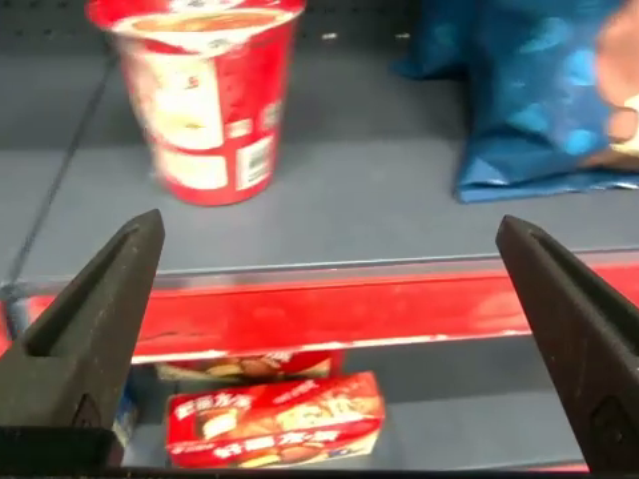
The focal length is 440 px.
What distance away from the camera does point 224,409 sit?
1.650 ft

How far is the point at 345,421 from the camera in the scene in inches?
20.02

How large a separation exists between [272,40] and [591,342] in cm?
17.5

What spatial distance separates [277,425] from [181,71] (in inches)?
16.57

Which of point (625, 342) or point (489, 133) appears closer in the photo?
point (625, 342)

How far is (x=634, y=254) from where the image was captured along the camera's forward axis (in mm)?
259

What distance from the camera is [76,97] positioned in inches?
13.63

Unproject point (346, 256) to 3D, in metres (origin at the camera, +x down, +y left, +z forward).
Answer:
(0.009, -0.015, 0.245)

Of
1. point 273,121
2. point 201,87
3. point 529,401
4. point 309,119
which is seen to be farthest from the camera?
point 529,401

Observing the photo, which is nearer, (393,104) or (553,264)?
(553,264)

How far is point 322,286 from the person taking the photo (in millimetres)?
234

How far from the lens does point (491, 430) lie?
0.62 meters

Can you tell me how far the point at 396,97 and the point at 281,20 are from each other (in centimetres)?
21.2

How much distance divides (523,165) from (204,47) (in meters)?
0.20

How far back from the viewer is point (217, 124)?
0.22 meters

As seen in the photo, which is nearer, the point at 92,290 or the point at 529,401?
the point at 92,290

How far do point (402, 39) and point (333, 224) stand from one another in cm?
29.5

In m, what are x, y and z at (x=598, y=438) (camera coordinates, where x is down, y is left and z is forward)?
(0.038, -0.052, 0.083)

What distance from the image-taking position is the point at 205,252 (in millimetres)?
240

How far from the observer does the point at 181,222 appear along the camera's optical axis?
255mm

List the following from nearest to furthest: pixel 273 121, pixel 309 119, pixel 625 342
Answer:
pixel 625 342 < pixel 273 121 < pixel 309 119

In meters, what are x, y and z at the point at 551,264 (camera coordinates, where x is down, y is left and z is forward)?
(0.006, -0.054, 0.103)

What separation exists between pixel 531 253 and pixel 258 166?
0.594 ft
